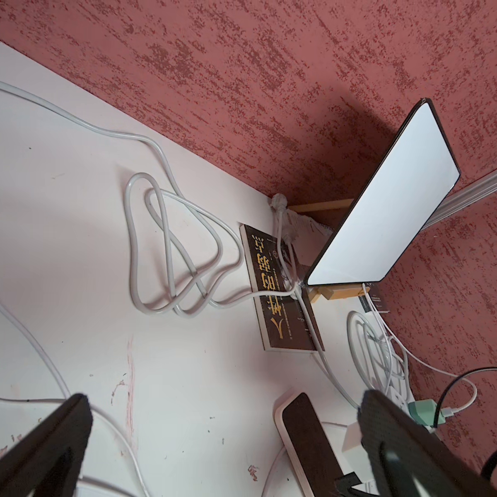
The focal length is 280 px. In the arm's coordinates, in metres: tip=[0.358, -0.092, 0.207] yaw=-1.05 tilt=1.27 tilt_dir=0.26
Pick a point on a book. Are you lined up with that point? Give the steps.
Book: pixel (279, 313)
Spot straight below the gripper: (59, 458)
Gap right in the image ≈ 0.258 m
Gap up in the image ≈ 0.191 m
Image right, in the arm's axes = (cos(yaw), sin(yaw)) = (cos(-1.05), sin(-1.05)) = (0.498, -0.867)
Image up, in the arm's axes = (-sin(yaw), cos(yaw)) = (0.867, 0.498)
Move = gap right · image right + gap up · image up = 0.258 · (0.498, -0.867) + 0.191 · (0.867, 0.498) = (0.294, -0.129) m
Goal = tip + move = (0.358, -0.092) + (0.294, -0.129) = (0.652, -0.221) m
Length of the move = √(0.294² + (-0.129)²) = 0.321 m
Lined up (within 0.02 m)? 0.321 ≥ 0.02, so no
